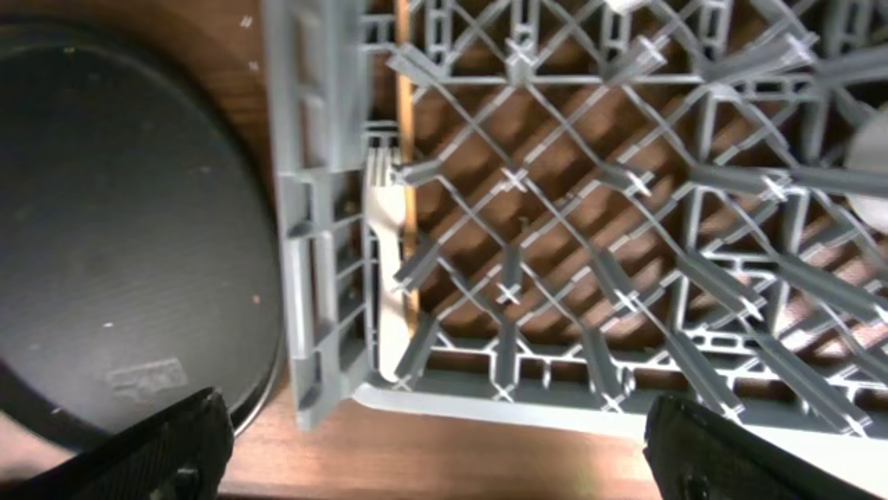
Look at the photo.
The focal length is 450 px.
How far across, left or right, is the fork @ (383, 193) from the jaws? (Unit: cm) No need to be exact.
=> left 4 cm
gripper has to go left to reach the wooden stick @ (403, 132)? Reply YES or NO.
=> YES
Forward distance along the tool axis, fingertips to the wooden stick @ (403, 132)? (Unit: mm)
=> 209 mm
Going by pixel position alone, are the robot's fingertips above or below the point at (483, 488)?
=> above
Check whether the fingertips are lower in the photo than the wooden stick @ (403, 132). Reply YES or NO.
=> YES
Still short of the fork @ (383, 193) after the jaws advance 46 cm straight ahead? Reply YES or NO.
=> NO
